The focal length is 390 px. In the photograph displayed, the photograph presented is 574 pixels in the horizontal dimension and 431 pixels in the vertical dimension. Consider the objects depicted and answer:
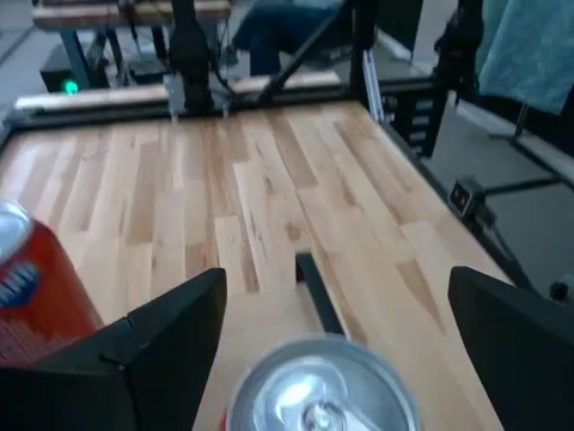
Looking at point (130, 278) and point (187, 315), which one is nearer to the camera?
point (187, 315)

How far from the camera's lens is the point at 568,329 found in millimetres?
66

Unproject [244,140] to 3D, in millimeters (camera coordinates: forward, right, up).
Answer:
(773, -83, 148)

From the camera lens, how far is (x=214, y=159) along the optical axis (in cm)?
71.8

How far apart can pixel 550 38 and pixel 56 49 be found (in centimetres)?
285.1

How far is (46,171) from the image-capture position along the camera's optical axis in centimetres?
69.2

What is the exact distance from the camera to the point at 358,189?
642 millimetres

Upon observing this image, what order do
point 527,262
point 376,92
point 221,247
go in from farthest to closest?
point 527,262, point 376,92, point 221,247

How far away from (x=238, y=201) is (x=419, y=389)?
376 millimetres

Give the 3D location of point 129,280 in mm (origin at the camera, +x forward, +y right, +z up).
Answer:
(500, -199, -83)

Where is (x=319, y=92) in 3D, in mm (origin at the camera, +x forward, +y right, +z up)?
(910, 78, 288)

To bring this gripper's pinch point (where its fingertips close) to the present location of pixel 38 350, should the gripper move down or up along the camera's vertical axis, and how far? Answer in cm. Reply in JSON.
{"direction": "down", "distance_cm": 4.2}

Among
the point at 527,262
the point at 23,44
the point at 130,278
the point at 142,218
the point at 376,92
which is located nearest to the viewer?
the point at 130,278

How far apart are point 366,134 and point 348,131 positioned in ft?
0.13

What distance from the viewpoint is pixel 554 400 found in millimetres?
66

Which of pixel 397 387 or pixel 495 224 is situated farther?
pixel 495 224

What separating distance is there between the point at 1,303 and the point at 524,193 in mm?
2353

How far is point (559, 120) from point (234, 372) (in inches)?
105.99

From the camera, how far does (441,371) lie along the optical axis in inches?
15.62

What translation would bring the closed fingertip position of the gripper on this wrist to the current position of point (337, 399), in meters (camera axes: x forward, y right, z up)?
(0.004, -0.001, -0.034)

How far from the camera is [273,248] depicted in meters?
0.54

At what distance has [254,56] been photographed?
227.7 centimetres

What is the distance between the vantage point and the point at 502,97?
2.55 metres

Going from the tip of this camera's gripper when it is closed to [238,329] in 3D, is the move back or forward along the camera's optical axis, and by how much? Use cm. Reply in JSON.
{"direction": "forward", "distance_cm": 16.5}

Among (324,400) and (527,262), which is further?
(527,262)

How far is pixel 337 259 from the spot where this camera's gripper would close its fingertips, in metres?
0.42

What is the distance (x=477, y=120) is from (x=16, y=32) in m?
4.64
